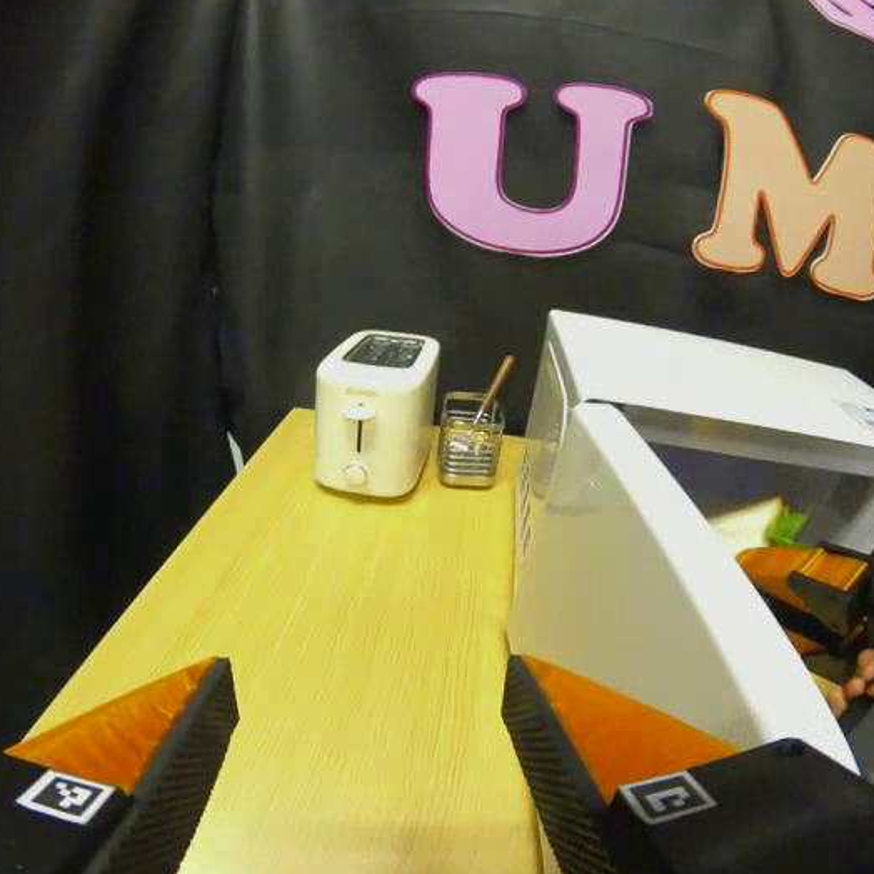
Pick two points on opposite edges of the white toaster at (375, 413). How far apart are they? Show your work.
Actual size: about 13.3 cm
Edge pixels: (314, 409), (432, 417)
Size in the image = sqrt((432 - 314)^2 + (417 - 409)^2) = 118 px
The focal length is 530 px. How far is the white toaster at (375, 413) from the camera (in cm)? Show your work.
Depth = focal length * actual size / size in the image = 530 * 13.3 / 118 = 59.7 cm
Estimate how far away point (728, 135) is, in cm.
49.1
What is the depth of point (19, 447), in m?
0.50
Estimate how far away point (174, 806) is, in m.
0.08
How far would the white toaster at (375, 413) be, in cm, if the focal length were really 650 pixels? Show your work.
Depth = focal length * actual size / size in the image = 650 * 13.3 / 118 = 73.3 cm
